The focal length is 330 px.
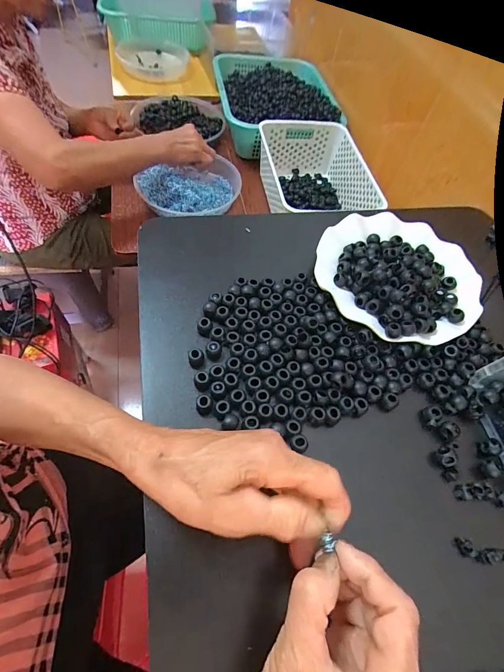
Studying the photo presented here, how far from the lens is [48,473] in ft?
1.192

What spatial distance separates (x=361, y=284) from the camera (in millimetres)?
351

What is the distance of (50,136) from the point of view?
1.788 ft

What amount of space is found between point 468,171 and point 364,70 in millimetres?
637

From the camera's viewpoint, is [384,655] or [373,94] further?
[373,94]

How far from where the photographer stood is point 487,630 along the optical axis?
313 millimetres

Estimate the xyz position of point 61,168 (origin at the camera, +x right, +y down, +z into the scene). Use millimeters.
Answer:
(-322, -282, 563)

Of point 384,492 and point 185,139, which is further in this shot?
point 185,139

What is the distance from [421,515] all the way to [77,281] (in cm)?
107.3

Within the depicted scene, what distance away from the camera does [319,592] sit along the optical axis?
17.4 cm

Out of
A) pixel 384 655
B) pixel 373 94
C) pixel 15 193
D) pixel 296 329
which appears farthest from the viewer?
pixel 373 94

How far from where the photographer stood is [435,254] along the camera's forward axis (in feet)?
1.298

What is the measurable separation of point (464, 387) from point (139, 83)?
1.433m

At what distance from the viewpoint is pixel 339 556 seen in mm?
193

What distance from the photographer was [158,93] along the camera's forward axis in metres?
1.105

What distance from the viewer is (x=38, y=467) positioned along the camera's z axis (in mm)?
362

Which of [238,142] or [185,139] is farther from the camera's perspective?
[238,142]

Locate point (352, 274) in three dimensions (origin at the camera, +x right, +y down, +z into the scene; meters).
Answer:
(0.110, -0.067, 0.364)

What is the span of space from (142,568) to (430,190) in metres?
0.737

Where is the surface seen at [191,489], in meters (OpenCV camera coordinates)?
(-0.034, 0.086, 0.188)

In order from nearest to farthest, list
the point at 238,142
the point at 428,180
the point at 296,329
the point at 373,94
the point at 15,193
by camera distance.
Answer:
the point at 296,329, the point at 428,180, the point at 15,193, the point at 238,142, the point at 373,94

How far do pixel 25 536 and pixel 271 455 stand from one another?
26.3 cm

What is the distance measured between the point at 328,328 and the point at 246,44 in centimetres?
96.8
